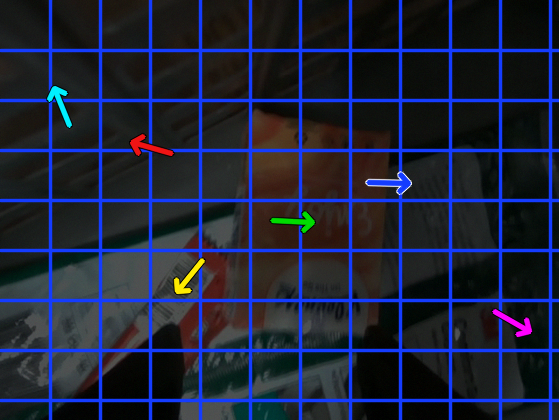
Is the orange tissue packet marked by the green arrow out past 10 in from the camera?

No

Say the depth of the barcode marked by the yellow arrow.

It's 5.7 in away.

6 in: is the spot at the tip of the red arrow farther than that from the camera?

No

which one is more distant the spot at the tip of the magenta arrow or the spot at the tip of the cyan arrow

the spot at the tip of the magenta arrow

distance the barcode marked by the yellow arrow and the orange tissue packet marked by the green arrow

roughly 2.4 in

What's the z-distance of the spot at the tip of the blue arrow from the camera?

6.5 in or so.

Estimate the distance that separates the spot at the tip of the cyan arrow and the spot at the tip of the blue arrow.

My estimate is 5.6 in.

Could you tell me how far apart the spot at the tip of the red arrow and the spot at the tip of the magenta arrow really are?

About 7.6 in, straight-line.

